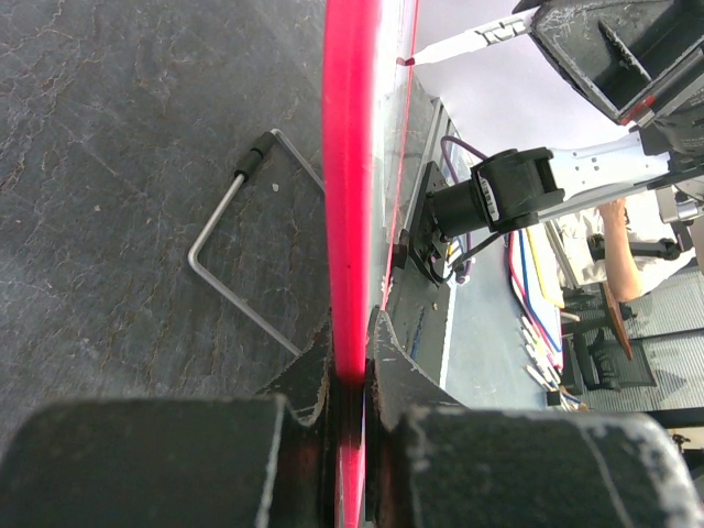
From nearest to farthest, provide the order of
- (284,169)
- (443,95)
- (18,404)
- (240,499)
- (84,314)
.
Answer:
(240,499)
(18,404)
(84,314)
(284,169)
(443,95)

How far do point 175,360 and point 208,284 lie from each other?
48 millimetres

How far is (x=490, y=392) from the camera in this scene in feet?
1.89

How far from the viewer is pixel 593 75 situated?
0.23 metres

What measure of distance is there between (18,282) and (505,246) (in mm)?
812

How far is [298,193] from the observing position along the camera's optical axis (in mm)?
345

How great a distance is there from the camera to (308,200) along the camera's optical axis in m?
0.35

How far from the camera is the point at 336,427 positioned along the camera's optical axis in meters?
0.10

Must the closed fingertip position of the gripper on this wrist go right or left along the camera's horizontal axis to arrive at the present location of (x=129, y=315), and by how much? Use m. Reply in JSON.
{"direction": "left", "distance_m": 0.108}

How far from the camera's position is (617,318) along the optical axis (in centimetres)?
317.2

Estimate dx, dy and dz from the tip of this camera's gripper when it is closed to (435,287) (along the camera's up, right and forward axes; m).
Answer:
(-0.007, 0.092, 0.358)

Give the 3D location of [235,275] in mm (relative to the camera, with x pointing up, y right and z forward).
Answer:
(-7, -76, 268)

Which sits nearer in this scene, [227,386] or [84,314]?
[84,314]

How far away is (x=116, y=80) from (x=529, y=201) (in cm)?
39.2

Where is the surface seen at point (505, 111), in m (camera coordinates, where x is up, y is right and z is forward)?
(0.271, 0.259, 0.759)

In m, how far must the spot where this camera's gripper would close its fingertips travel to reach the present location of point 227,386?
0.13

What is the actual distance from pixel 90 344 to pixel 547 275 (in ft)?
3.32

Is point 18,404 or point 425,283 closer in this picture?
point 18,404

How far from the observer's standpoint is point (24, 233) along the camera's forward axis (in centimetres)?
17.9

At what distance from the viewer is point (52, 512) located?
0.03m

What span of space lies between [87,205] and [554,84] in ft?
2.36

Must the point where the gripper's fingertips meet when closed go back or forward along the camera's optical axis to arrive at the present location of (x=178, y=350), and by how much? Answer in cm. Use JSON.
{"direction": "forward", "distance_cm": 7.4}

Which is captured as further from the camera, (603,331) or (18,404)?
(603,331)

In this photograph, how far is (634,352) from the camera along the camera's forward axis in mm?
3916

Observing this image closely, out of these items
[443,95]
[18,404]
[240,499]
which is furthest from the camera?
[443,95]

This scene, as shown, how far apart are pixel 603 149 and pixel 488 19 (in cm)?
29.5

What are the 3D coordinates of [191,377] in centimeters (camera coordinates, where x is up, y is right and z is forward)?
(-5.9, -8.7, 22.5)
